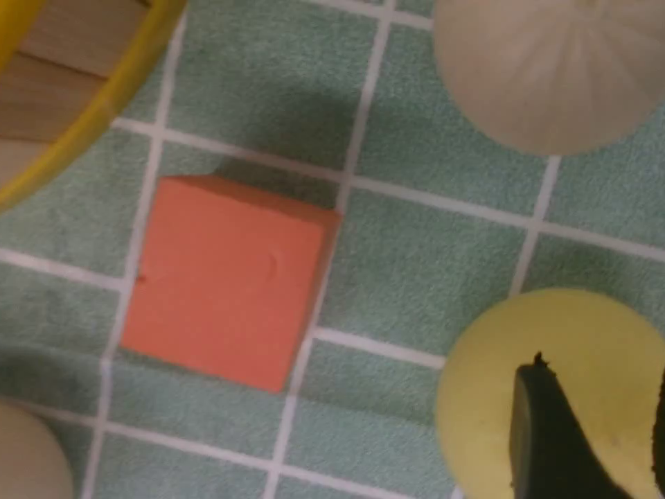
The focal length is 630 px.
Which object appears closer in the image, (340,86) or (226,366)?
(226,366)

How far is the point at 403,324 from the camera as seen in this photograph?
0.163 metres

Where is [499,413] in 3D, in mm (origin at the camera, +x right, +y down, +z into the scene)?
(34, 34, 128)

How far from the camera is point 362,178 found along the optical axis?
16.0 centimetres

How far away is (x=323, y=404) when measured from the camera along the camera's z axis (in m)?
0.168

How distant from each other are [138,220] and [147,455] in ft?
0.214

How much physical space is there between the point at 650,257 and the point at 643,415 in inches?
1.79

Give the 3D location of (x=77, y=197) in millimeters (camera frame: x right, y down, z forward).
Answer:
(-68, -14, 171)

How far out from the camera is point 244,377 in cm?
13.3

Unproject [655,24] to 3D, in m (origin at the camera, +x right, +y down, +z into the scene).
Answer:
(0.058, -0.041, 0.113)

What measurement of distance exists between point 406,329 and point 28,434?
98 millimetres

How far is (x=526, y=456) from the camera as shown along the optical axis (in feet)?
0.276

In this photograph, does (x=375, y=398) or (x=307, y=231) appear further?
(x=375, y=398)

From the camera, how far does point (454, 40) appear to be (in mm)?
124

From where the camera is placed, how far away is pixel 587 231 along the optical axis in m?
0.154

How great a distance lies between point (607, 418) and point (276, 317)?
7.0cm

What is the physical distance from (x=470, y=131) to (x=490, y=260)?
0.108 feet

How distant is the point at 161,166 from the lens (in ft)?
0.538

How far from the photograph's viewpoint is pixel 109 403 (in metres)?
0.176

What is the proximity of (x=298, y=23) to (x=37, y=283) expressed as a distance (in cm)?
9.8
